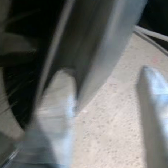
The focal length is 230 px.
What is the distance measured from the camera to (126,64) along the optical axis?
36.0cm

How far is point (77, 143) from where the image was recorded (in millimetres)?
277

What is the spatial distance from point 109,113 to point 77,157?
2.87 inches

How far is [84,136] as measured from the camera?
0.929 feet

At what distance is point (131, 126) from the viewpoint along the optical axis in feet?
1.017

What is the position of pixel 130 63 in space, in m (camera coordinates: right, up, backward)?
(0.070, 0.032, -0.364)

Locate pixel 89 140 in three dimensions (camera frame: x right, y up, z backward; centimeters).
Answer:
(0.6, -6.7, -28.3)

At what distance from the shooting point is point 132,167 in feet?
0.930

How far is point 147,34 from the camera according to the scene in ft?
1.270

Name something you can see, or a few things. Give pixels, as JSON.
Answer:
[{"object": "silver edge strip", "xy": [120, 20]}]

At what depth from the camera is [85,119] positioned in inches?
11.55

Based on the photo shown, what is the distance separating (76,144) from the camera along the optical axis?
0.275 m
